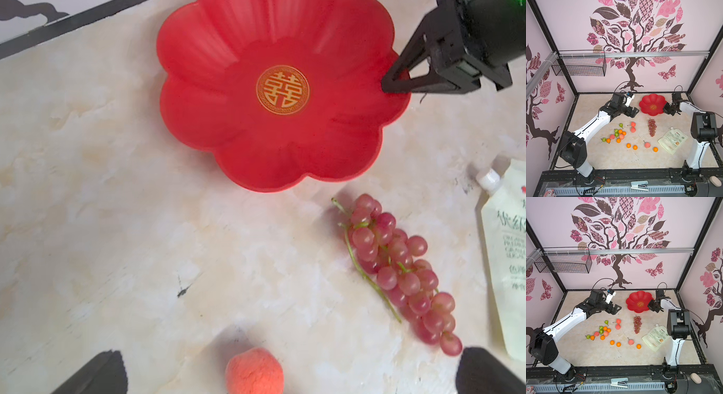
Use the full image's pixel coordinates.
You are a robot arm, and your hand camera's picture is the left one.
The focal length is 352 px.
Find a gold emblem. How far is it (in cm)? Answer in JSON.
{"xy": [283, 89], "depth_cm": 39.8}
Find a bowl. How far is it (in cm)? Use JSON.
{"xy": [249, 36], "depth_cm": 41.0}
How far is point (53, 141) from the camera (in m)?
0.330
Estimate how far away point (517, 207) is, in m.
0.395
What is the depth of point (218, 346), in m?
0.286
